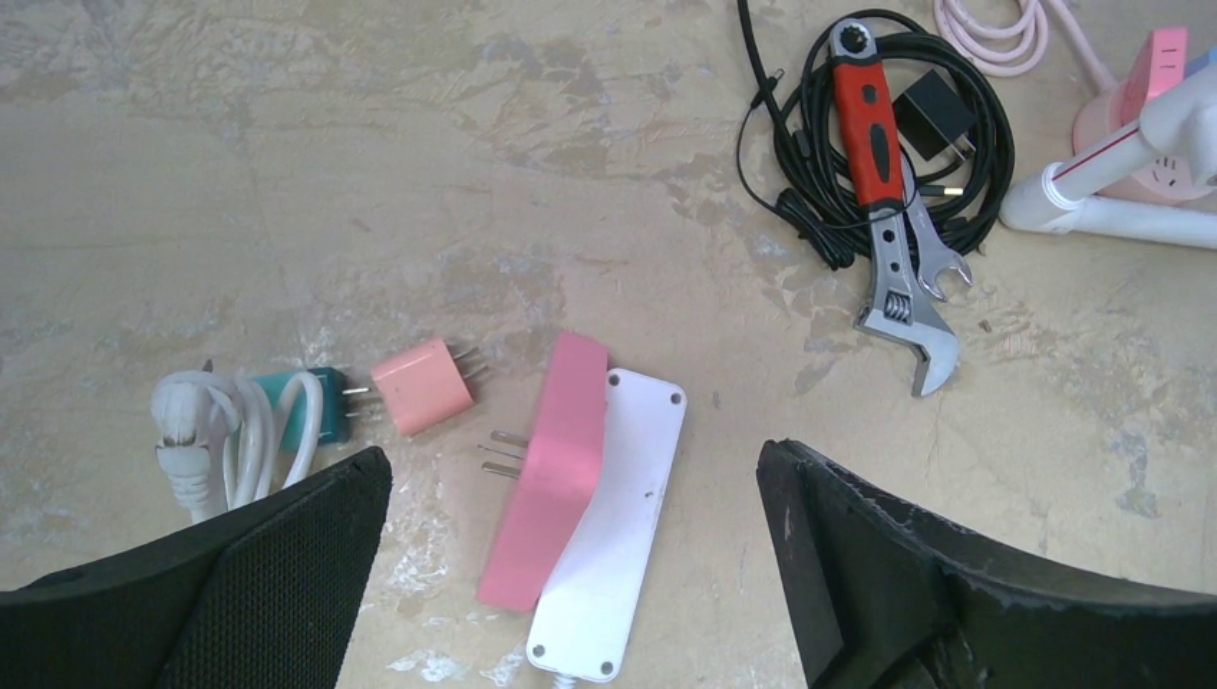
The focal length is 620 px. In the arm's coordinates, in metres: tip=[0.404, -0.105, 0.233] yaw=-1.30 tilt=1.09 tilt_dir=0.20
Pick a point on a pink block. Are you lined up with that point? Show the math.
Pink block: pixel (556, 487)
Going straight down, the gripper lands at: (561, 470)
Offset right in the picture ≈ -0.002 m
Offset up in the picture ≈ -0.006 m
Picture right, in the arm's axes = (cos(yaw), sin(yaw)) = (cos(-1.30), sin(-1.30)) = (0.267, -0.964)
Picture up, in the arm's axes = (-sin(yaw), cos(yaw)) = (0.964, 0.267)
Move = offset right × picture right + offset up × picture up = -0.002 × (0.267, -0.964) + (-0.006) × (0.964, 0.267) = (-0.006, 0.000) m
Goal = tip + move = (0.404, -0.105) + (-0.006, 0.000) = (0.398, -0.105) m
Length of the move = √((-0.006)² + 0.000²) = 0.006 m
Lined up (within 0.02 m)? 0.006 < 0.02, so yes
